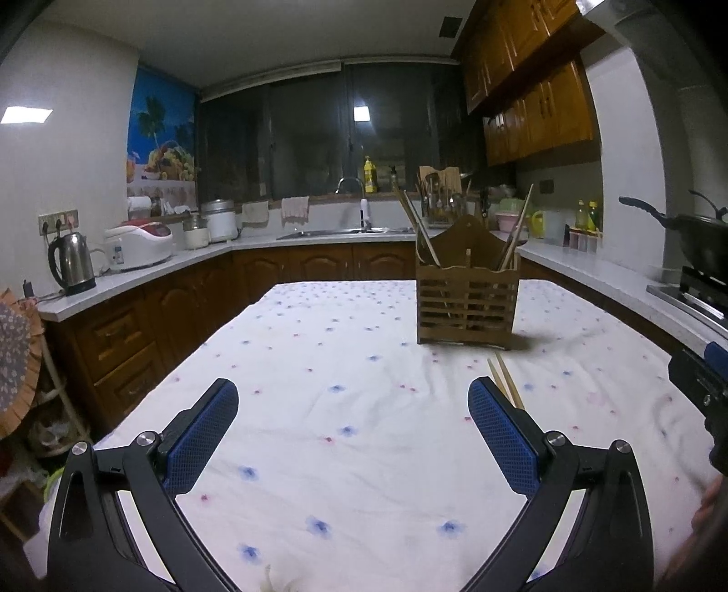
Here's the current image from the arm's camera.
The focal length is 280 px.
How much farther from the viewer is the spot at 423,81 than the spot at 503,99? Use centimeters. Answer in JSON.
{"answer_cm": 49}
Looking at this photo, what's the depth of the spot at 329,89? Use centimeters. Answer in JSON.
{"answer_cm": 180}
How far into the scene is the spot at 310,482, counting from the camera? Use centimeters. Answer in JSON.
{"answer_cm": 18}
does the spot at 518,127 sit closer to the lens than the spot at 254,393 does
Answer in JSON.
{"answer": false}
What is the true 3D distance from the spot at 503,99 to the spot at 423,81? Use centimeters. Answer in JSON.
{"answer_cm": 79}
Measure how far the spot at 329,89 and the spot at 518,127 are from each other. Use centimeters. Answer in JSON.
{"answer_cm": 147}
